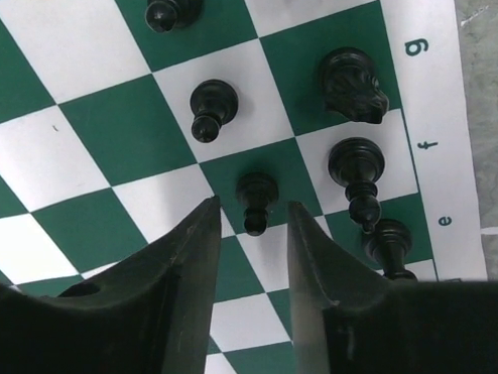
How much reach is still needed along the approach axis to get level with the black pawn at (176,2)?
a: 2.6 cm
b: 1.5 cm
c: 0.9 cm
d: 4.5 cm
a
need to line the fingers up with the board at (21,164), which way, left or right?
a: right
b: left
b
4 cm forward along the gripper axis — would that still leave it short of the board at (21,164)?
a: Yes
b: No
b
aim check on the black pawn at (176,2), tolerance 4 cm
a: No
b: Yes
a
